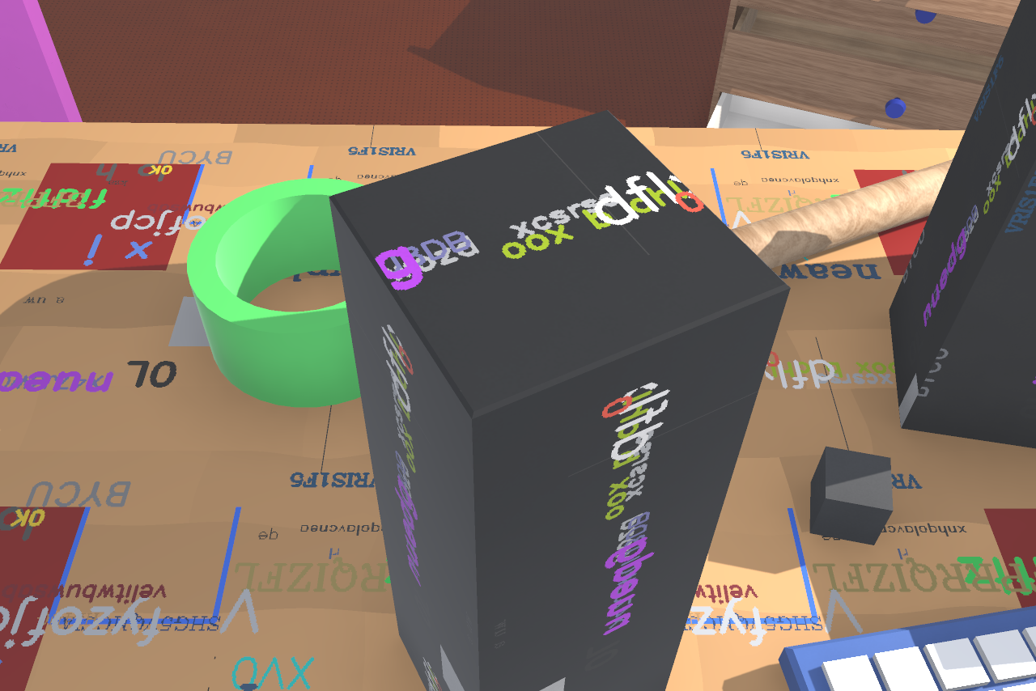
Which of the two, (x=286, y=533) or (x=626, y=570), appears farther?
(x=286, y=533)

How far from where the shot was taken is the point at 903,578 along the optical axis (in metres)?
0.380

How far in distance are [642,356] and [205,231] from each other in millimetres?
306

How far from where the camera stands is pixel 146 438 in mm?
419

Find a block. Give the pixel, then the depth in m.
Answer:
(851,495), 0.375 m

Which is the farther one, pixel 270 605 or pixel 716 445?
pixel 270 605

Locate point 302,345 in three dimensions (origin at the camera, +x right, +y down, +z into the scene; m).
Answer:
(-0.088, 0.000, 0.402)

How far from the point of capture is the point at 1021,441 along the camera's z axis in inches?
16.57

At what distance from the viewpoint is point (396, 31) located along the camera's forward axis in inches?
71.63

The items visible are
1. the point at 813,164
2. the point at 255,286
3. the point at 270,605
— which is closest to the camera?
the point at 270,605

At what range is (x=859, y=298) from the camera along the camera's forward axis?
0.483m

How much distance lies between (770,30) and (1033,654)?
1426 millimetres

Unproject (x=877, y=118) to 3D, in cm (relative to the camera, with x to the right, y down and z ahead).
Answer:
(52.1, -32.9, 142.2)

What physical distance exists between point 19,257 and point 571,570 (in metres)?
0.383

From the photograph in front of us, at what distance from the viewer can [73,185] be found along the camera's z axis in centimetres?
53.2

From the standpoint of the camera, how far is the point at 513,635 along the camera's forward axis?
0.787 feet

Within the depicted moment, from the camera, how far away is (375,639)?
36.0 centimetres

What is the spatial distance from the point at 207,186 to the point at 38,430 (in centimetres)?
17.0
